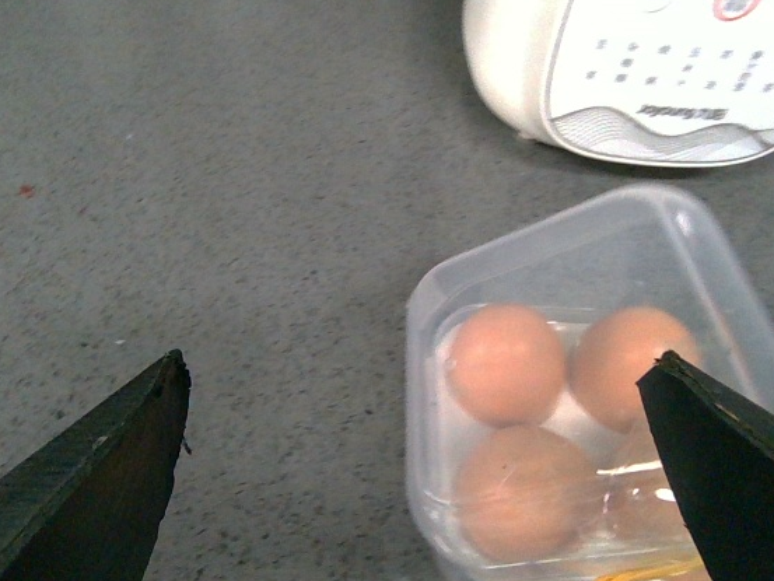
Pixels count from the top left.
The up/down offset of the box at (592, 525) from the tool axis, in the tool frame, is 2.7 in down.
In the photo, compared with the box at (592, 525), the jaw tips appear higher.
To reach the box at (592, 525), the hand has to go right.
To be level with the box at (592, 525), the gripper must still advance 0.6 in.
